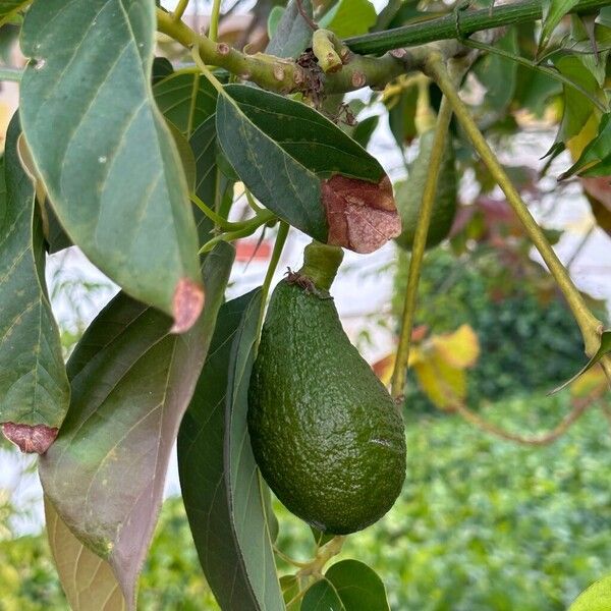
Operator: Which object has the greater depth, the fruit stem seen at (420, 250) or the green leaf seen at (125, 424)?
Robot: The fruit stem
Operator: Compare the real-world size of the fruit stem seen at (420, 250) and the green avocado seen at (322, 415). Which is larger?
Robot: The fruit stem
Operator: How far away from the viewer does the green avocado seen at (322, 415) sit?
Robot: About 21.3 inches
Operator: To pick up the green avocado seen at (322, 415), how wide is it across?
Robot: About 2.3 inches
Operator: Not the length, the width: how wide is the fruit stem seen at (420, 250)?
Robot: About 0.2 inches
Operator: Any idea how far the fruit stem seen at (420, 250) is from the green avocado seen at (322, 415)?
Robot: About 4.5 inches
